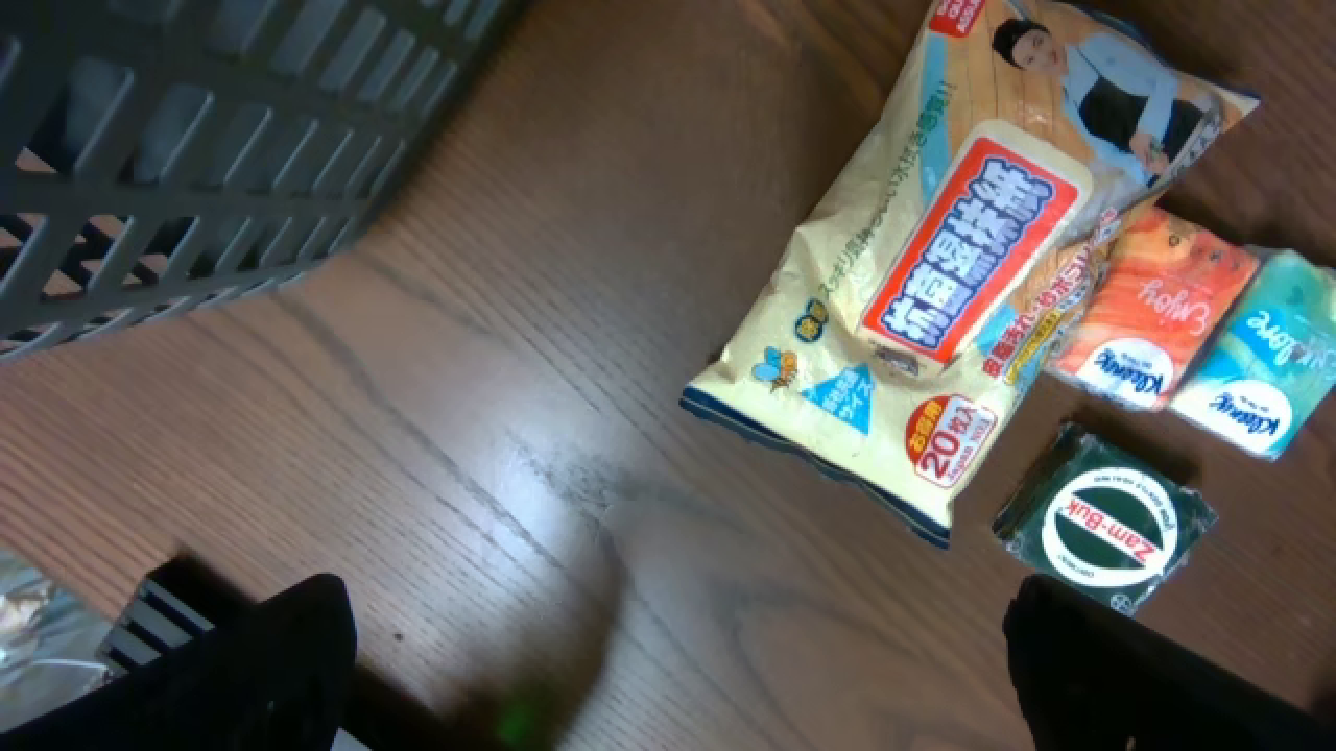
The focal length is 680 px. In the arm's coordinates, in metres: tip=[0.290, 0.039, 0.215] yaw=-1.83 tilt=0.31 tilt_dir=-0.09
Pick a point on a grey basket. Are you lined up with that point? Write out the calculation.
Grey basket: pixel (220, 124)
Spot straight below the gripper: (696, 388)
Offset right in the image ≈ -0.118 m
Offset up in the image ≈ 0.083 m
Image right, in the arm's axes = (cos(yaw), sin(yaw)) = (cos(-1.83), sin(-1.83)) = (-0.256, -0.967)
Image up, in the arm's axes = (-sin(yaw), cos(yaw)) = (0.967, -0.256)
Move = offset right · image right + offset up · image up = -0.118 · (-0.256, -0.967) + 0.083 · (0.967, -0.256) = (0.110, 0.093) m
New position = tip + move = (0.290, 0.039) + (0.110, 0.093) = (0.400, 0.132) m
Length of the move = √(0.110² + 0.093²) = 0.144 m
Lined up (within 0.02 m)? 0.144 ≥ 0.02, so no
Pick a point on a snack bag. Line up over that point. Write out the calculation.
Snack bag: pixel (1040, 126)
Spot straight below the gripper: (696, 388)
Offset right in the image ≈ 0.121 m
Offset up in the image ≈ 0.101 m
Image right, in the arm's axes = (cos(yaw), sin(yaw)) = (cos(-1.83), sin(-1.83)) = (-0.256, -0.967)
Image up, in the arm's axes = (-sin(yaw), cos(yaw)) = (0.967, -0.256)
Move = offset right · image right + offset up · image up = 0.121 · (-0.256, -0.967) + 0.101 · (0.967, -0.256) = (0.067, -0.143) m
New position = tip + move = (0.290, 0.039) + (0.067, -0.143) = (0.357, -0.104) m
Length of the move = √(0.067² + (-0.143)²) = 0.158 m
Lined up to begin with (within 0.02 m)? 0.158 ≥ 0.02, so no
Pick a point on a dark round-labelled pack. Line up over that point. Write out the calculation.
Dark round-labelled pack: pixel (1101, 522)
Spot straight below the gripper: (696, 388)
Offset right in the image ≈ 0.175 m
Offset up in the image ≈ -0.055 m
Image right, in the arm's axes = (cos(yaw), sin(yaw)) = (cos(-1.83), sin(-1.83)) = (-0.256, -0.967)
Image up, in the arm's axes = (-sin(yaw), cos(yaw)) = (0.967, -0.256)
Move = offset right · image right + offset up · image up = 0.175 · (-0.256, -0.967) + (-0.055) · (0.967, -0.256) = (-0.098, -0.155) m
New position = tip + move = (0.290, 0.039) + (-0.098, -0.155) = (0.192, -0.116) m
Length of the move = √((-0.098)² + (-0.155)²) = 0.183 m
Lined up to begin with (within 0.02 m)? 0.183 ≥ 0.02, so no
